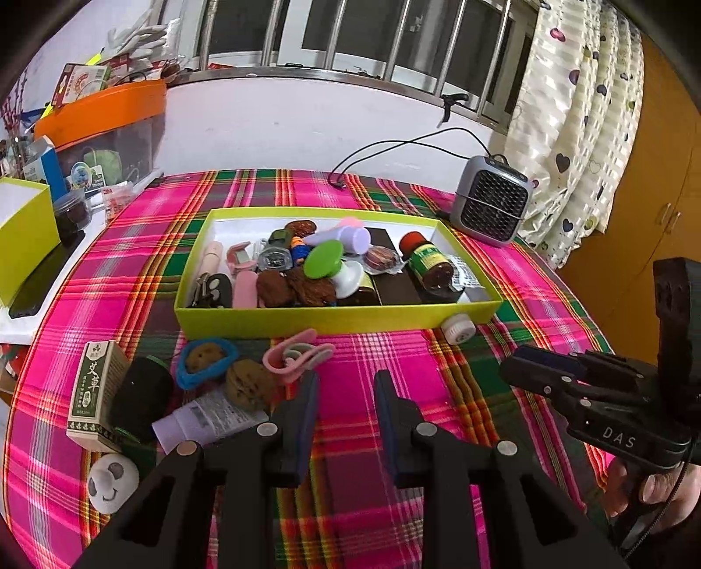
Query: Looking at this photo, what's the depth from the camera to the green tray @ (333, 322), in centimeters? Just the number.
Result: 19.4
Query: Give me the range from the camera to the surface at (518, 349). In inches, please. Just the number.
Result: 6.7
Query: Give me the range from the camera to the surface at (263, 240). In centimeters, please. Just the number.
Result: 26.0
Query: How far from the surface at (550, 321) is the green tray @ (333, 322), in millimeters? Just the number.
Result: 293
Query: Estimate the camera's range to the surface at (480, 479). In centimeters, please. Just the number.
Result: 6.2
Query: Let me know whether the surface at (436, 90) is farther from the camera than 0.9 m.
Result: Nope.
